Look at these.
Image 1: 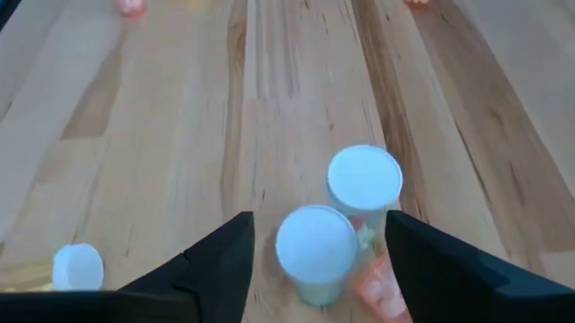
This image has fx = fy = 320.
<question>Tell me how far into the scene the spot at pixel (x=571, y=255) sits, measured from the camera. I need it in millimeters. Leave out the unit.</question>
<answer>146</answer>
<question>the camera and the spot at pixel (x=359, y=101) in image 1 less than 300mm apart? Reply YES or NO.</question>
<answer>YES</answer>
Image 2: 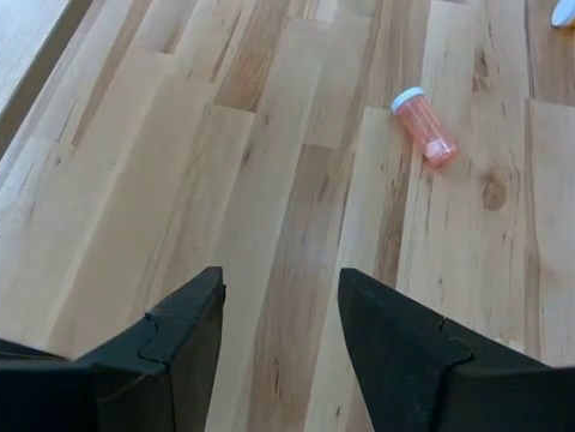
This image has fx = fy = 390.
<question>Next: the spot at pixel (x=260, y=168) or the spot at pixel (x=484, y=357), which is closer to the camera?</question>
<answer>spot at pixel (x=484, y=357)</answer>
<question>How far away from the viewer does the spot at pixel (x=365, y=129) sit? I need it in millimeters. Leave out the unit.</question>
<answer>325</answer>
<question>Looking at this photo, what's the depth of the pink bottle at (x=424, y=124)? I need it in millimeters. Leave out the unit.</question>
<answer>313</answer>
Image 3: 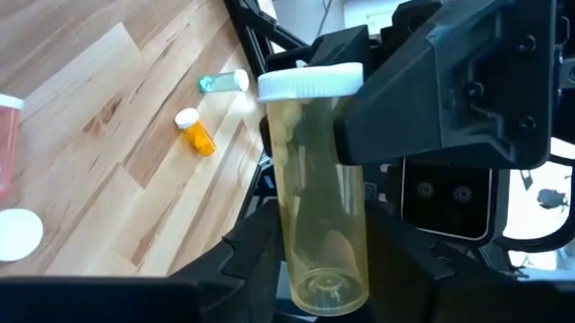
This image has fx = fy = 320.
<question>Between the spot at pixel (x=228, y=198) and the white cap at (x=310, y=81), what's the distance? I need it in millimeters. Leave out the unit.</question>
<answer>420</answer>
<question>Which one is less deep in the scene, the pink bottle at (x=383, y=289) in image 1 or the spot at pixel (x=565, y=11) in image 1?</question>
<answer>pink bottle at (x=383, y=289) in image 1</answer>
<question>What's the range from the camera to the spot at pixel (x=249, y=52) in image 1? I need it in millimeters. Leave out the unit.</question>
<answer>248</answer>
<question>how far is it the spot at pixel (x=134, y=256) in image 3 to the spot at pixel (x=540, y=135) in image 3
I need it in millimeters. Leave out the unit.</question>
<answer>336</answer>
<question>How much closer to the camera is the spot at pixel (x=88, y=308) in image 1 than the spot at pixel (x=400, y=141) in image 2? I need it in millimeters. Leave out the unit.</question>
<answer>287</answer>
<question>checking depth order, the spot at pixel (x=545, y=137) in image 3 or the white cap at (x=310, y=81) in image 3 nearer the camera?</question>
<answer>white cap at (x=310, y=81) in image 3</answer>
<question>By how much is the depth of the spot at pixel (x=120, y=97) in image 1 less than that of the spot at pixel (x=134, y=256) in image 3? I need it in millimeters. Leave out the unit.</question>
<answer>83</answer>
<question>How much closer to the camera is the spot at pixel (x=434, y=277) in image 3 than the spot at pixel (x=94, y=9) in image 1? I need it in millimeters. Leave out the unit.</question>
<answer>246</answer>
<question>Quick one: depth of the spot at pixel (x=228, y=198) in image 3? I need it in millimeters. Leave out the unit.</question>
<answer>482</answer>
